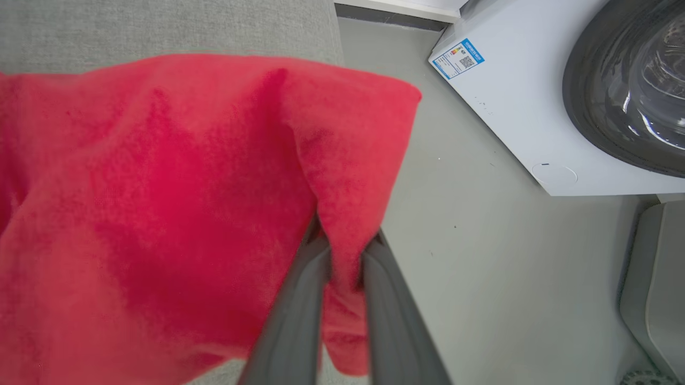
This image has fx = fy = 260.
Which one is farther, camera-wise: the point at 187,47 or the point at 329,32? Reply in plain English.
That would be the point at 329,32.
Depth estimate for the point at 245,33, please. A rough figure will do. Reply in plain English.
It's 7in away.
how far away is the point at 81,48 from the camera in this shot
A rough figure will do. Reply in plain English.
Estimated at 5in.
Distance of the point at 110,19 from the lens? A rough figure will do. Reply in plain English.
The depth is 5in.
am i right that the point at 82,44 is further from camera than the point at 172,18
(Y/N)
N
